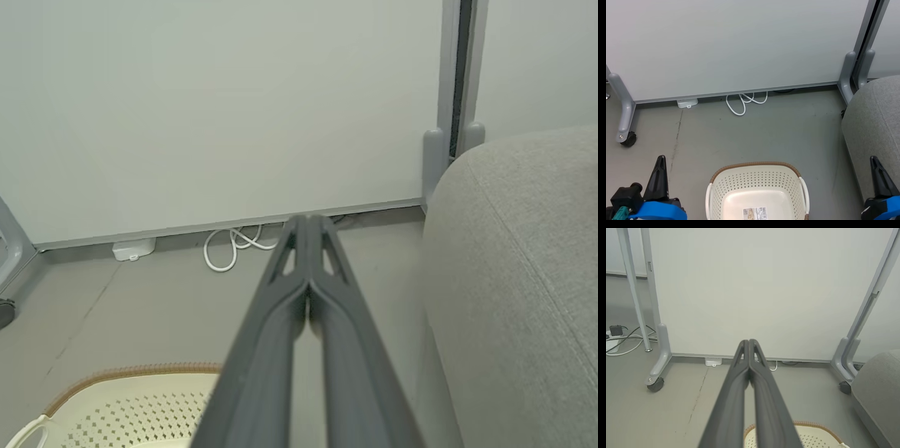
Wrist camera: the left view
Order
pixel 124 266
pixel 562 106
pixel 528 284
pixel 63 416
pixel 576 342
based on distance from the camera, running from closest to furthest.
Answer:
pixel 576 342 → pixel 528 284 → pixel 63 416 → pixel 562 106 → pixel 124 266

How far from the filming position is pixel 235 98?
701mm

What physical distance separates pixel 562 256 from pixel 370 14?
0.51m

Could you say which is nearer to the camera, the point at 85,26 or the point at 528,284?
the point at 528,284

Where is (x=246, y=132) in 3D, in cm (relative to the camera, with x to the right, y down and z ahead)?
(-10.4, -18.2, 74.3)

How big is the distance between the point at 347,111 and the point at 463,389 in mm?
520

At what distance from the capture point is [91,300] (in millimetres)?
850

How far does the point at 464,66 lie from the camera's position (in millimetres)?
664

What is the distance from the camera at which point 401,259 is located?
80.6 cm

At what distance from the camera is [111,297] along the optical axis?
84.8cm

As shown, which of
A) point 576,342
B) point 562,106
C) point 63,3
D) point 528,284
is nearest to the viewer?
point 576,342

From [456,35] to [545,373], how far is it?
59.2cm

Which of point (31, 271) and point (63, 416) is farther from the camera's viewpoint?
point (31, 271)

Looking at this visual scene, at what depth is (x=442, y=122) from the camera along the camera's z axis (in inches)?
28.53

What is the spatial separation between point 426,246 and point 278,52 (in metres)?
0.42

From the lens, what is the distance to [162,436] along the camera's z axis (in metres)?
0.55

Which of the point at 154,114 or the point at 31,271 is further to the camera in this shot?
the point at 31,271

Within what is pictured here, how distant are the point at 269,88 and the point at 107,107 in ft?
1.04

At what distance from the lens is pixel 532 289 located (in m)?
0.27

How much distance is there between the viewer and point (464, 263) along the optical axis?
0.37 metres

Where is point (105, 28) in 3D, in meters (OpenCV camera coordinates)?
(-0.333, -0.337, 0.630)

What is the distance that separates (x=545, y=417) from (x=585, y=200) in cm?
18.2

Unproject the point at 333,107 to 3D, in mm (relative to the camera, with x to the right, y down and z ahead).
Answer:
(65, -224, 710)
